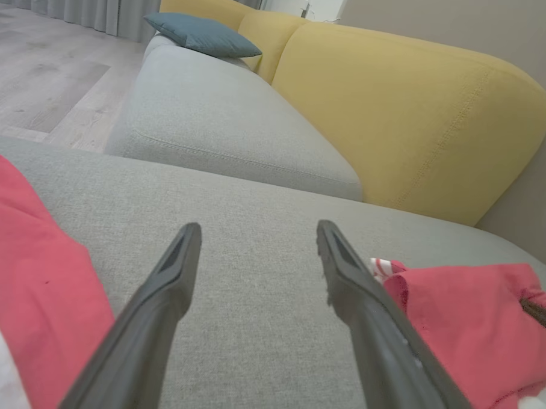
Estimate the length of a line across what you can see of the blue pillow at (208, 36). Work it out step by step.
Real size ≈ 66.3 cm
Opposite edges: (144, 16), (261, 53)
Apparent size = √((261 − 144)² + (53 − 16)²) = 123 px
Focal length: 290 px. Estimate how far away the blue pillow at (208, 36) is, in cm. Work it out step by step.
Depth = focal length × real size ÷ apparent size = 290 × 66.3 ÷ 123 = 156.3 cm
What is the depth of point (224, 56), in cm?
155.8
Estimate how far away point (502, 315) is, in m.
0.24
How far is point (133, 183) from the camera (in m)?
0.31
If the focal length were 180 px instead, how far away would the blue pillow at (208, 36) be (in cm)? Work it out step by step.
Depth = focal length × real size ÷ apparent size = 180 × 66.3 ÷ 123 = 97.0 cm
